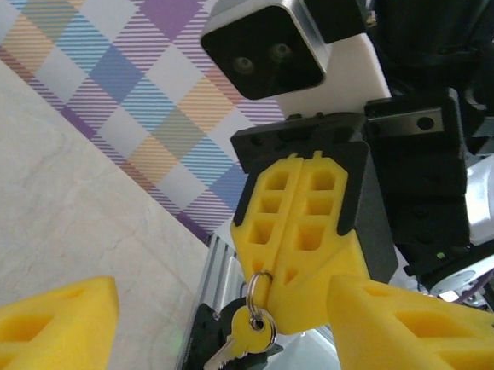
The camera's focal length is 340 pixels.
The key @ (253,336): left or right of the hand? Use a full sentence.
To center on the key @ (253,336), the arm must translate right.
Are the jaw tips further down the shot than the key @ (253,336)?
No.
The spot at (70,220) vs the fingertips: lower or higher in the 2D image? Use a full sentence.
In the 2D image, the spot at (70,220) appears higher than the fingertips.
